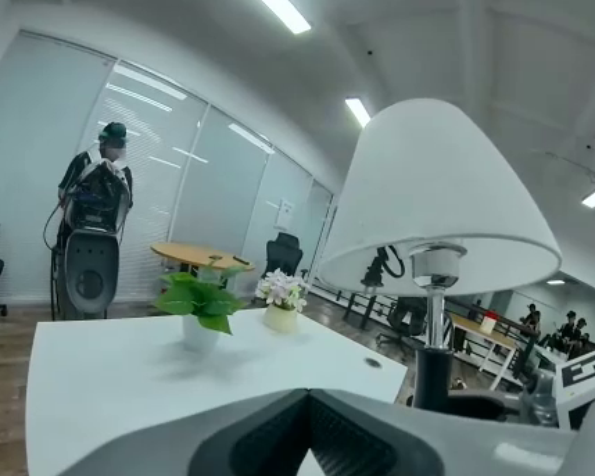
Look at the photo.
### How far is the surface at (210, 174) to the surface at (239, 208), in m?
The distance is about 0.58m.

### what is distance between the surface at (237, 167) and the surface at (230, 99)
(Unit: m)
0.83m or so.

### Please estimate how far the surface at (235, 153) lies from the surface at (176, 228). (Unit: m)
About 1.13m.

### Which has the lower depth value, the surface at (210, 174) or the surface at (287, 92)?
The surface at (210, 174).

